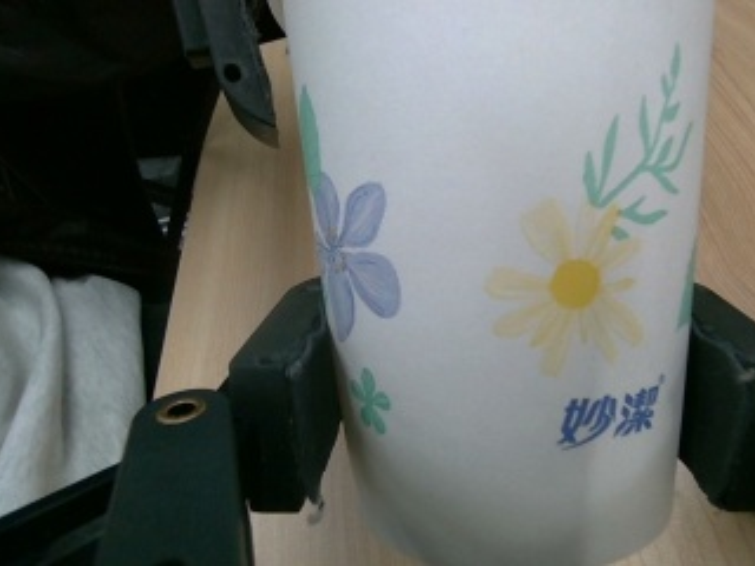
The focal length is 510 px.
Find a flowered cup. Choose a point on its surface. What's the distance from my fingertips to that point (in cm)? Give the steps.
Where the fingertips would meet: at (492, 312), depth: about 11.2 cm
Flowered cup: at (503, 114), depth: about 5.5 cm
Ahead = object depth - fingertip depth = 5.5 - 11.2 = -5.7 cm
Right of the fingertips: about -0.3 cm
Down from the fingertips: about -2.5 cm
Total distance = sqrt(ahead^2 + right^2 + down^2) = sqrt((-5.7)^2 + (-0.3)^2 + (-2.5)^2) = 6.2 cm
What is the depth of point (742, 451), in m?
0.069
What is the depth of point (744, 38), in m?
0.332
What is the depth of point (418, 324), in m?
0.064
